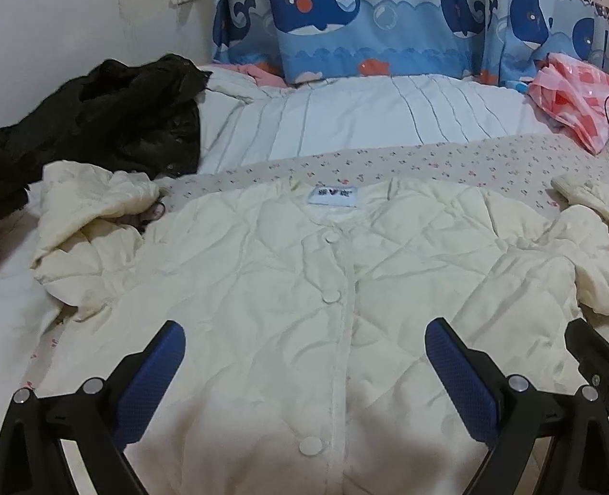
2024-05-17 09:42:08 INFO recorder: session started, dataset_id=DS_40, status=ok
Identify the one closer to the camera: the cream quilted jacket at (304, 285) or the white striped quilt at (376, 117). cream quilted jacket
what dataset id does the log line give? the dataset id in the log line is DS_40.
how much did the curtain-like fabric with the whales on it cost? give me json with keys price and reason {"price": null, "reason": "can't tell the price from a photo"}
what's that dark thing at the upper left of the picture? it's a crumpled piece of black fabric, maybe a piece of clothing.
What distance separates the spot at pixel (180, 337) from the camera, in cm? Number only. 10.8
Judging by depth only, is the spot at pixel (245, 297) nearer to the viewer than the spot at pixel (472, 387)? no
need distance the cream quilted jacket at (304, 285) to the white striped quilt at (376, 117)
Answer in cm. Number only. 47.7
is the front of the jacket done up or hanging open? it looks done up, with the front edges closed together.
